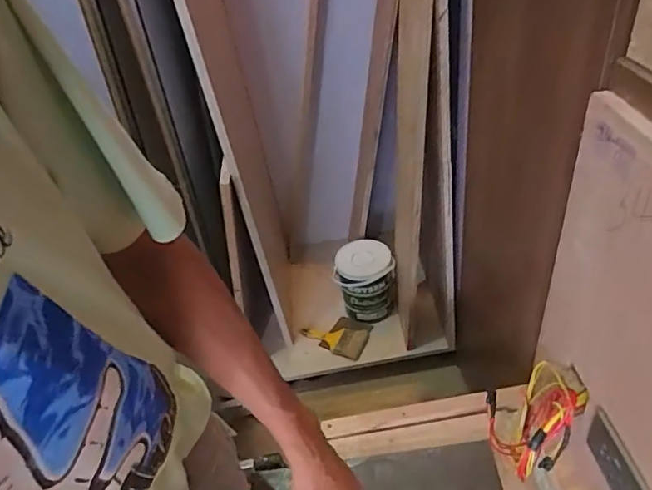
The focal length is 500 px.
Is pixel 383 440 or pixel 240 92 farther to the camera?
pixel 240 92

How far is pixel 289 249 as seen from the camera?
2.021 m

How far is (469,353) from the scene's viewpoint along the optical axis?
146.4cm

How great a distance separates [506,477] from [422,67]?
1.010 m

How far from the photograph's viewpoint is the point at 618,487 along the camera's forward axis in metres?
0.555

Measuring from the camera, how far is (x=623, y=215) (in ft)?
1.644

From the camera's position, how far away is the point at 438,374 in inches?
61.41

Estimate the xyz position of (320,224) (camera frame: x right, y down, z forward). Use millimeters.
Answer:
(-16, -78, 1971)

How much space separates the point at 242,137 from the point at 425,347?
36.09 inches

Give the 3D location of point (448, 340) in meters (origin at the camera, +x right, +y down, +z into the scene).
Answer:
(0.387, 0.301, 1.515)

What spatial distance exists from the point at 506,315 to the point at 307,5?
3.419 ft

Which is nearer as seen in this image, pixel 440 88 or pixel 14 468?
pixel 14 468

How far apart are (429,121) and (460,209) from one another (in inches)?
9.57

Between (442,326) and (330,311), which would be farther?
(330,311)

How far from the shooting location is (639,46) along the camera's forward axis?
481 mm

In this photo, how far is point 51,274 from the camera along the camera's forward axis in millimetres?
255

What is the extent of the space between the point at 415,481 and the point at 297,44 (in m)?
1.305

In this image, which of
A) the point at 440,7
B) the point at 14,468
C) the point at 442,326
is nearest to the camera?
the point at 14,468

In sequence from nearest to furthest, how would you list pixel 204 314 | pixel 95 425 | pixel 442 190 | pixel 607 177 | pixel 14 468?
1. pixel 14 468
2. pixel 95 425
3. pixel 204 314
4. pixel 607 177
5. pixel 442 190

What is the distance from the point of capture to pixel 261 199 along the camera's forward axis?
71.58 inches

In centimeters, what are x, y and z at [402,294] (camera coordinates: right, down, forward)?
(25.4, 16.4, 162.1)

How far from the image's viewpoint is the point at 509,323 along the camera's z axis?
1261 mm

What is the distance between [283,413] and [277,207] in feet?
4.953
